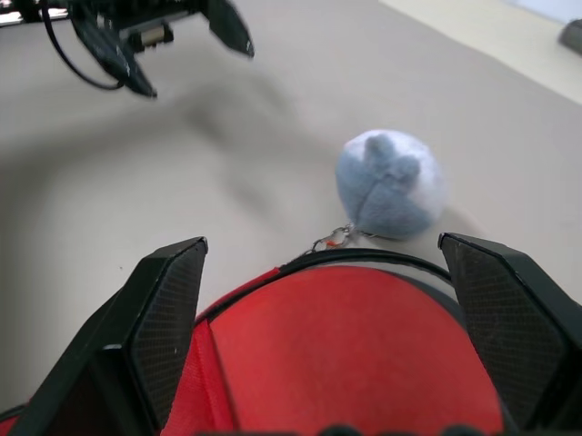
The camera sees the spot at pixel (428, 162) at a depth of 8.9 in.
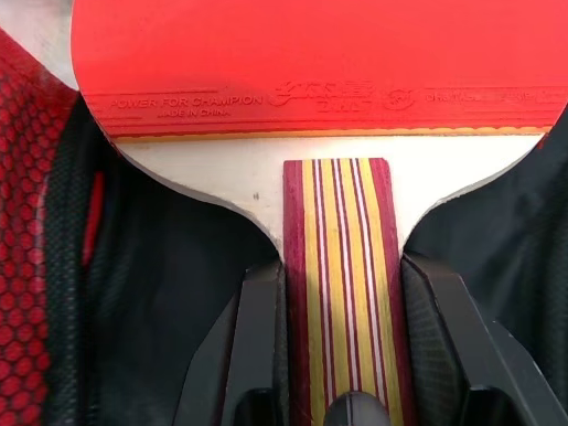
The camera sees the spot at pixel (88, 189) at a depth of 4.4 in.
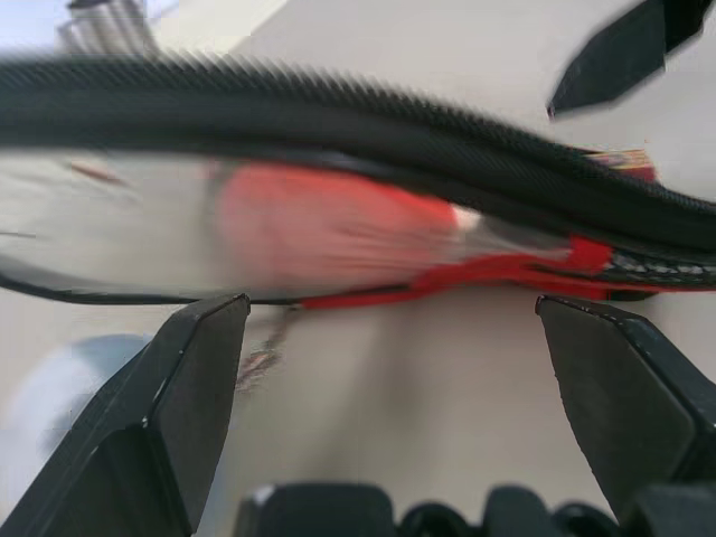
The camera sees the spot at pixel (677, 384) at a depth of 2.5 in.
